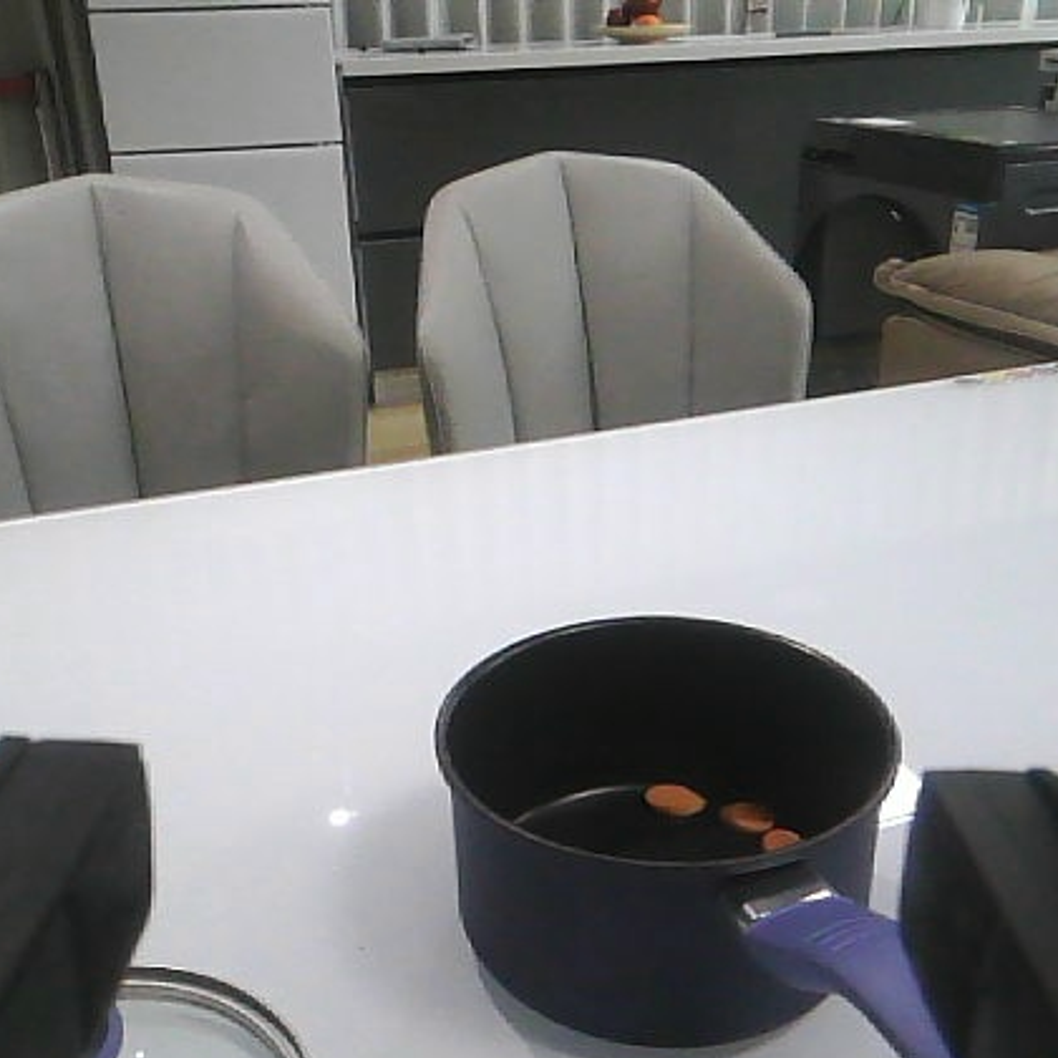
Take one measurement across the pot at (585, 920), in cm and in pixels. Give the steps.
True size ≈ 15.1 cm
Opposite edges: (465, 931), (874, 853)
Size in pixels = √((874 - 465)² + (931 - 853)²) = 416 px
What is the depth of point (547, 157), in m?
1.48
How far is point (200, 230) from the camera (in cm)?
132.5
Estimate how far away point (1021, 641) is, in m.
0.68
